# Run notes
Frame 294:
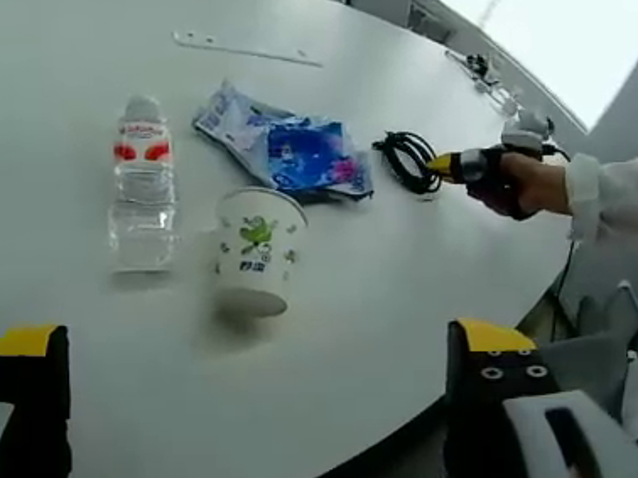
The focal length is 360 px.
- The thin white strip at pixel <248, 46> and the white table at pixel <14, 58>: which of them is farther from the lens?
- The thin white strip
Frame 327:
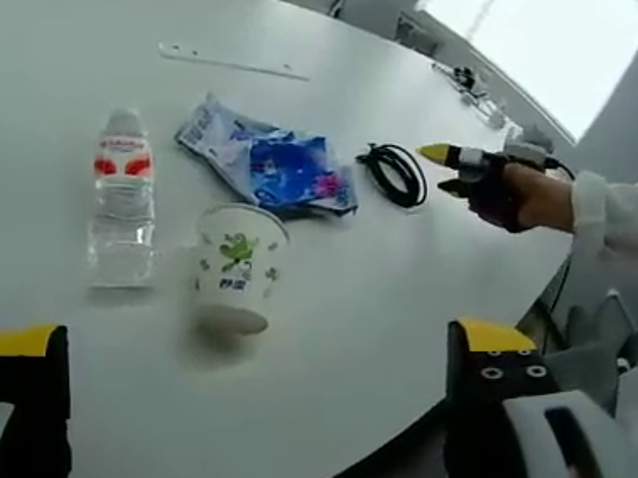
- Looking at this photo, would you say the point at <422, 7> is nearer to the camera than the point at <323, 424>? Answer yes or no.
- No
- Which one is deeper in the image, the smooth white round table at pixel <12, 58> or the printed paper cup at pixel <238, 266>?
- The smooth white round table
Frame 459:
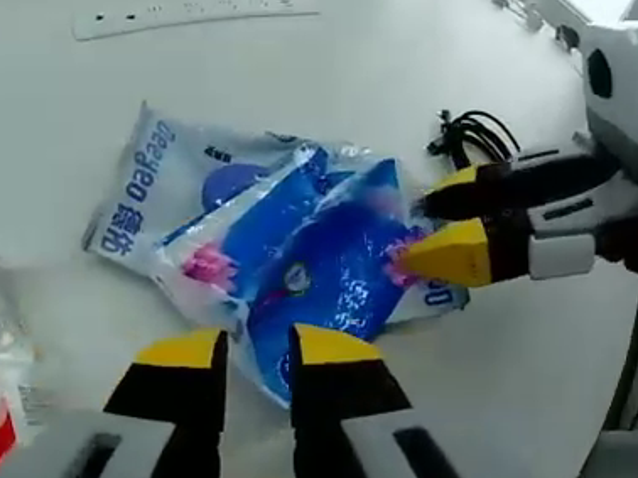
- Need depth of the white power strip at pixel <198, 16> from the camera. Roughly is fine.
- 0.30 m
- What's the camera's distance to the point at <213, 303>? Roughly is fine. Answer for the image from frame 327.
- 0.22 m
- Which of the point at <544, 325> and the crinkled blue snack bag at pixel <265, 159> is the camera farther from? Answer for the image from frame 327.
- The point at <544, 325>
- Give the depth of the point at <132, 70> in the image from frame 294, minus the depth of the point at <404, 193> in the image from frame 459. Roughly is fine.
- 0.16 m
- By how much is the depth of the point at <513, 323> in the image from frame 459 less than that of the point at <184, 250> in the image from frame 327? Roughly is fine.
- 0.04 m
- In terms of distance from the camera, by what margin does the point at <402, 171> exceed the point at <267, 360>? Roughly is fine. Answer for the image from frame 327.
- 0.29 m
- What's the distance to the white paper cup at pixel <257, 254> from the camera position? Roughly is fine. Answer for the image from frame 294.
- 0.24 m
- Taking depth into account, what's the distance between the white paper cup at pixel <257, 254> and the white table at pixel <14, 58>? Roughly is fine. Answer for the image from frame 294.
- 0.40 m
